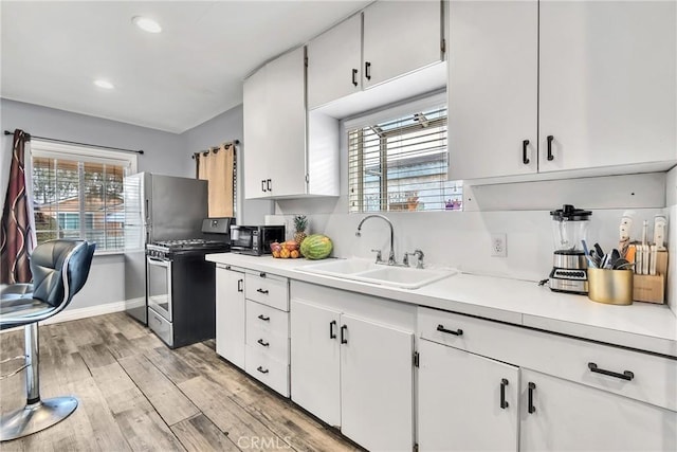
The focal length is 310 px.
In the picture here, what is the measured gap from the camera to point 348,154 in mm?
2398

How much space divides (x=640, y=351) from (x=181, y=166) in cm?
489

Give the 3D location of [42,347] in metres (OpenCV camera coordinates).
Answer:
(-2.72, 1.12, 2.89)

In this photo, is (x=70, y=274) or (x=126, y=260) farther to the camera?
(x=126, y=260)

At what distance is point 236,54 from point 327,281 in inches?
74.4

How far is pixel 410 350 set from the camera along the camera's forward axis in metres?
1.35

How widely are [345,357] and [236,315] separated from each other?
1.11m

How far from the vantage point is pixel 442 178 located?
193 centimetres

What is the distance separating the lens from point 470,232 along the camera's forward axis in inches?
68.6

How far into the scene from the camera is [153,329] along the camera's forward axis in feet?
10.6

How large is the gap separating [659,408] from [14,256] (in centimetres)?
470

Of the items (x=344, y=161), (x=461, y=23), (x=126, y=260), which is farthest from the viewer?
(x=126, y=260)

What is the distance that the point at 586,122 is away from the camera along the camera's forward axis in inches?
45.1

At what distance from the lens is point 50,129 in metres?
3.49

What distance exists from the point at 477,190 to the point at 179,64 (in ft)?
8.04

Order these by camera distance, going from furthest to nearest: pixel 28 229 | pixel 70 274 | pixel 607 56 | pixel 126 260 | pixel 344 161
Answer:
pixel 126 260, pixel 28 229, pixel 344 161, pixel 70 274, pixel 607 56

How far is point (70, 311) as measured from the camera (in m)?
3.64

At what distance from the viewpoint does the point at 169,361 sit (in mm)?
2592

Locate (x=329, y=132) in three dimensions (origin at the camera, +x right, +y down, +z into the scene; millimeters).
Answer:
(-68, -706, 2385)

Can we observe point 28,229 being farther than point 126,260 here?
No

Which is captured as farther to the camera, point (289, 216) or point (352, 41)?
point (289, 216)

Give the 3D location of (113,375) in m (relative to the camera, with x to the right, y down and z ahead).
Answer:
(-1.70, 1.13, 2.38)

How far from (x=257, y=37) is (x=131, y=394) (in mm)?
2569
